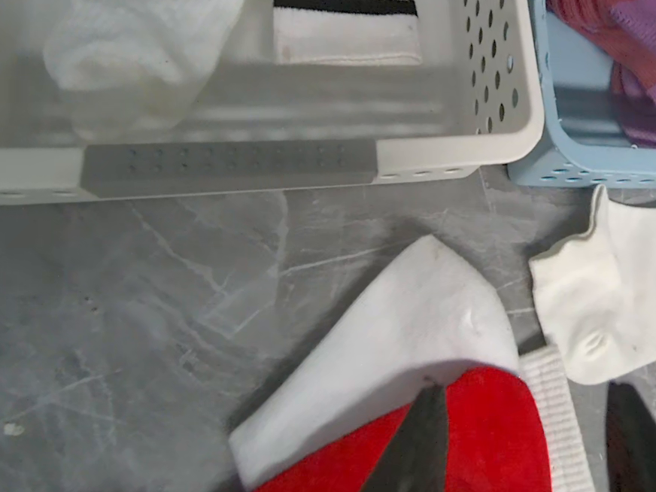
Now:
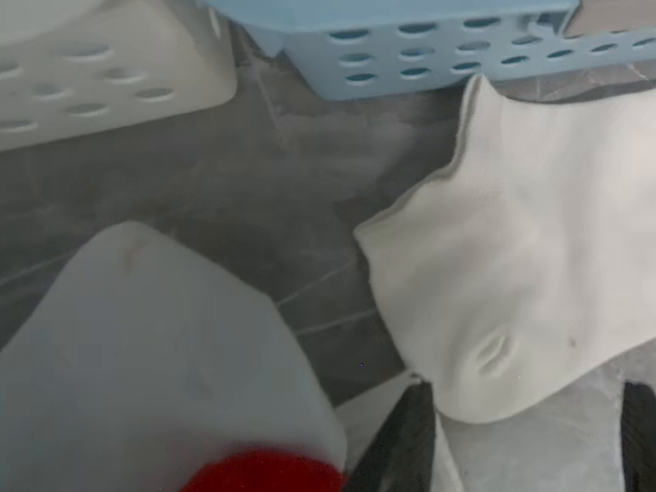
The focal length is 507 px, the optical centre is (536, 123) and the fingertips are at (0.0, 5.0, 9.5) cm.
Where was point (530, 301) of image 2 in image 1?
[614, 319]
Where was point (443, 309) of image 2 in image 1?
[569, 315]
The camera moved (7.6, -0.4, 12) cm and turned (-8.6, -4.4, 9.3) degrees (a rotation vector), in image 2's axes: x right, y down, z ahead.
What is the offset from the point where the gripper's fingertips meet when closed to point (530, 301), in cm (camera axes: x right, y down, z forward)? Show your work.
Same point in image 1: (614, 319)
Lens distortion: small
With the camera's turn undone = (614, 319) rotated by (8.6, 4.4, -9.3) degrees = (674, 221)
Parallax in x = 674 - 530 = 144 px
Pixels from centre = 674 - 536 = 138 px
Depth = (focal length * move right - pixels from centre * move ahead) / parallax = (507 * 7.6 - 138 * 12) / 144 = (3853.2 - 1656) / 144 = 2197.2 / 144 = 15.3 cm
Right of the camera ≈ -0.2 cm
Down from the camera ≈ 5.0 cm
Offset = (right, down, depth) - fingertips = (-0.2, 5.0, 15.3) - (0.0, 5.0, 9.5) = (-0.2, 0.0, 5.8) cm
Would closing now pinch that exact spot? no
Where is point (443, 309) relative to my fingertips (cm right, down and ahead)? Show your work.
Same point in image 1: (569, 315)
Lens distortion: small
With the camera's turn undone = (569, 315) rotated by (8.6, 4.4, -9.3) degrees = (630, 223)
Parallax in x = 630 - 443 = 187 px
Pixels from centre = 630 - 536 = 94 px
Depth = (focal length * move right - pixels from centre * move ahead) / parallax = (507 * 7.6 - 94 * 12) / 187 = (3853.2 - 1128) / 187 = 2725.2 / 187 = 14.6 cm
Right of the camera ≈ -2.6 cm
Down from the camera ≈ 5.0 cm
Offset = (right, down, depth) - fingertips = (-2.6, 5.0, 14.6) - (0.0, 5.0, 9.5) = (-2.6, 0.0, 5.1) cm
Would closing now pinch that exact spot? no
